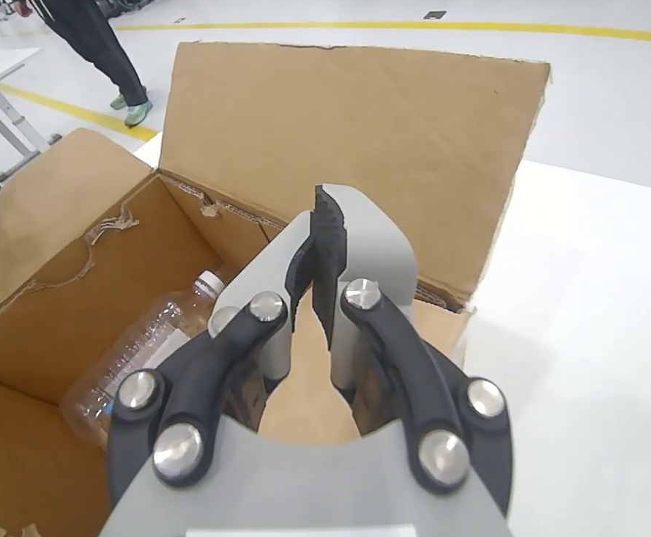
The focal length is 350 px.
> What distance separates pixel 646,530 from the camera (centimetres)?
23.2 cm
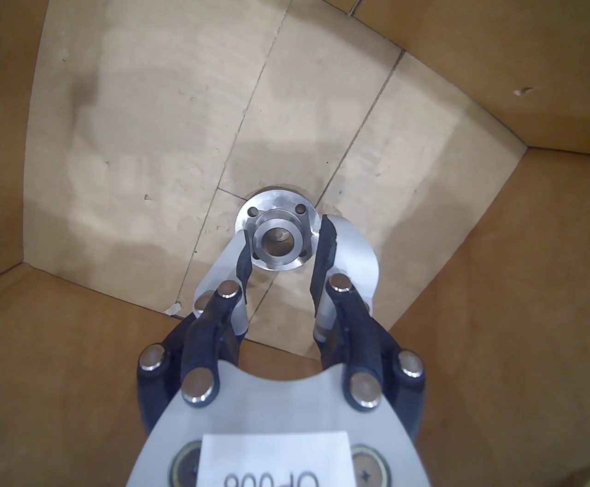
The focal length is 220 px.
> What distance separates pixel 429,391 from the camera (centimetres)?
14.2 cm
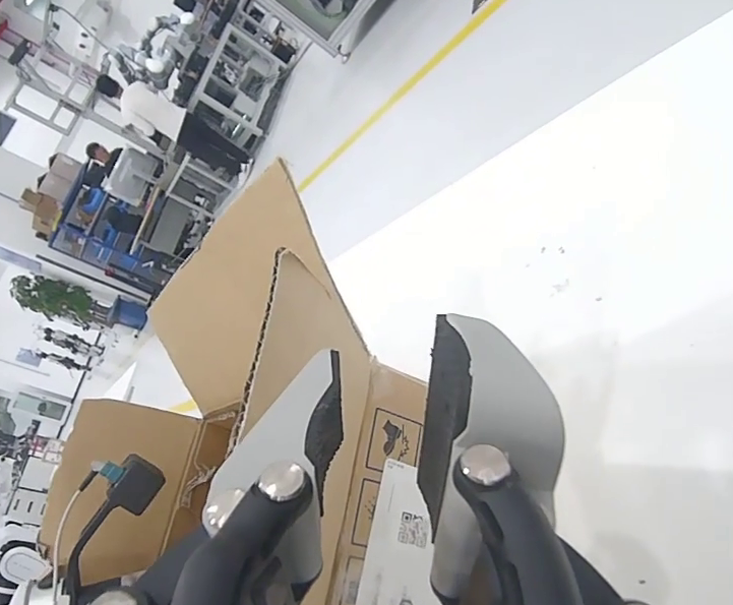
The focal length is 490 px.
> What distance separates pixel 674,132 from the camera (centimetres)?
35.3 cm
